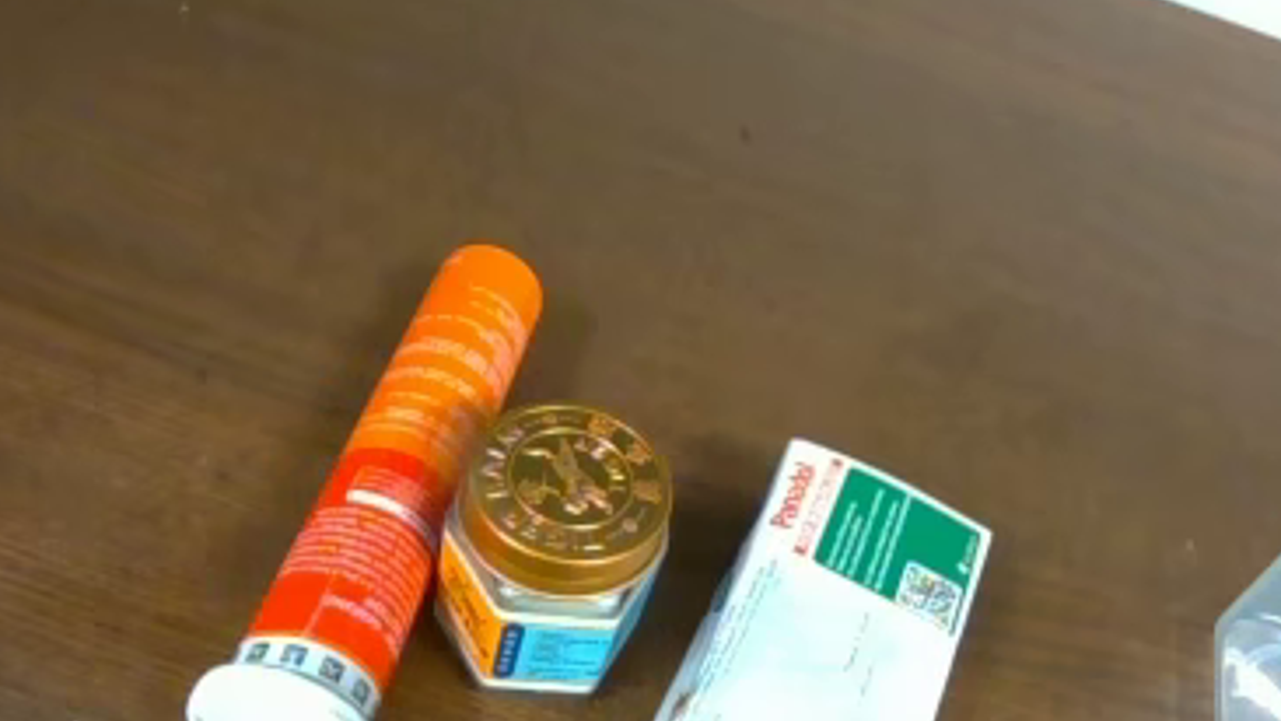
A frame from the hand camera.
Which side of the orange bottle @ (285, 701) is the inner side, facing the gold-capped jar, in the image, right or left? right
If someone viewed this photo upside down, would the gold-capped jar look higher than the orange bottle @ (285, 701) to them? no
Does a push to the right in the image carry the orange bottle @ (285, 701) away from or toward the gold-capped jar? toward
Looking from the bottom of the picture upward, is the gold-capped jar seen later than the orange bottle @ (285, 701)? yes
